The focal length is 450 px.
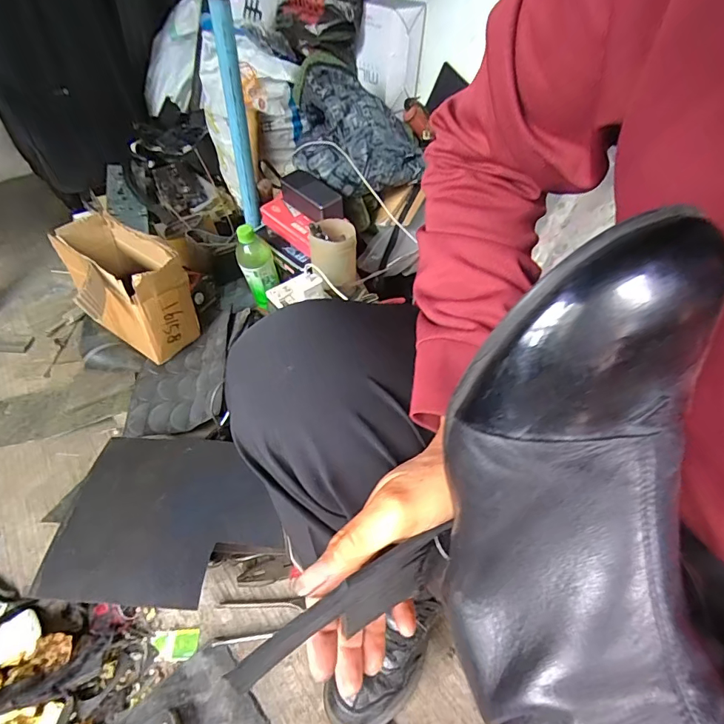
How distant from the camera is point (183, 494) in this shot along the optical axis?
59.4 centimetres

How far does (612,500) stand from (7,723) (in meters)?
0.641

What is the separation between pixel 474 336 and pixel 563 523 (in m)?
0.131

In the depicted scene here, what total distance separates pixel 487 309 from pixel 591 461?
0.148 metres

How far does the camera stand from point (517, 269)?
29.2 centimetres

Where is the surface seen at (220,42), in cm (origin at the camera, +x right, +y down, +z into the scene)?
(-18.1, -40.9, 57.2)

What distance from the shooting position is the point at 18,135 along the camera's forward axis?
1017mm

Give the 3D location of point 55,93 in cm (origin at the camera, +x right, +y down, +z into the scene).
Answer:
(-60.1, -52.7, 87.7)

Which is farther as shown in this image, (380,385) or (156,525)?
(156,525)

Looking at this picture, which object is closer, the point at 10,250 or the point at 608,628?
the point at 608,628

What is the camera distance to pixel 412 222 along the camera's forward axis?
2.790 ft

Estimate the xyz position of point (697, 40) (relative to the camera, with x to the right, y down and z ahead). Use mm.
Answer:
(121, -116, 161)

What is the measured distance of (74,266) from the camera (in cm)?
71.6

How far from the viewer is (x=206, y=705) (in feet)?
1.666

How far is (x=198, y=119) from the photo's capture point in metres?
0.909

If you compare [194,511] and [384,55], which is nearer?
[194,511]

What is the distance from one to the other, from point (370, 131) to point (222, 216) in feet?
1.387

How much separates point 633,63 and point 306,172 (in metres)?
0.695

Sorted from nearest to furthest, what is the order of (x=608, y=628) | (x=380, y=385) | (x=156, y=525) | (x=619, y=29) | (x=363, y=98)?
(x=608, y=628)
(x=619, y=29)
(x=380, y=385)
(x=156, y=525)
(x=363, y=98)

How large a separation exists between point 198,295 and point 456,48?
66.7 centimetres

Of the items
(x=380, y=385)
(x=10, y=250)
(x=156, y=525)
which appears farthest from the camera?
(x=10, y=250)

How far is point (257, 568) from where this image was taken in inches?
23.96

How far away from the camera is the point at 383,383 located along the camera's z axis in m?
0.270
